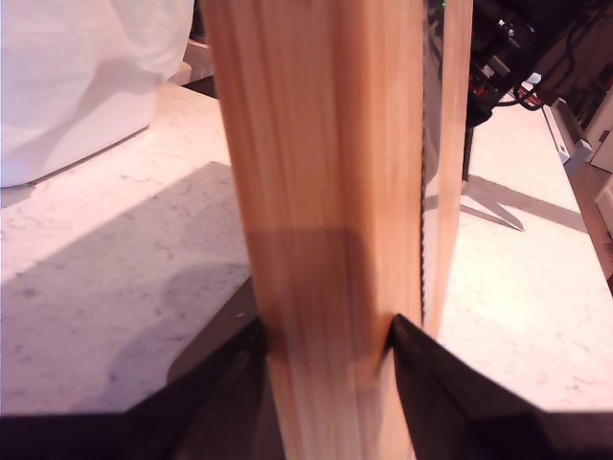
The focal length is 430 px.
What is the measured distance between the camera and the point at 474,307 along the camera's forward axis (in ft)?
1.01

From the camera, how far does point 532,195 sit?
19.41 inches

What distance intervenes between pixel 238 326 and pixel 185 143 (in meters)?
0.23

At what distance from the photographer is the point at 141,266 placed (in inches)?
10.55

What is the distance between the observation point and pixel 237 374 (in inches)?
3.86

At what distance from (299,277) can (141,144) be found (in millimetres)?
346

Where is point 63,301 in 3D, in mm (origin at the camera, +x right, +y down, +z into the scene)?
(-136, 34, 234)

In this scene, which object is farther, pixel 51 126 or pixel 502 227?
pixel 502 227

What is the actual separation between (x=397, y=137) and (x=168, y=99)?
45.0 centimetres

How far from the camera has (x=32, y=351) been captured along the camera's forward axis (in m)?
0.21

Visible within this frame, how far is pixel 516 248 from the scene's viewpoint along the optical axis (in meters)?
0.39

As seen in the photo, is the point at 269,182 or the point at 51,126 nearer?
the point at 269,182

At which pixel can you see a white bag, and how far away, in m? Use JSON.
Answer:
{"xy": [85, 77], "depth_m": 0.301}

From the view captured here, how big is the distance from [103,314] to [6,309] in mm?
46

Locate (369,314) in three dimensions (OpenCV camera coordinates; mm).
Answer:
(12, 17, 99)

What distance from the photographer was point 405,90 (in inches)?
4.02

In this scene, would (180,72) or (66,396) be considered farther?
(180,72)

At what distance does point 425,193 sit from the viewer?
0.15m
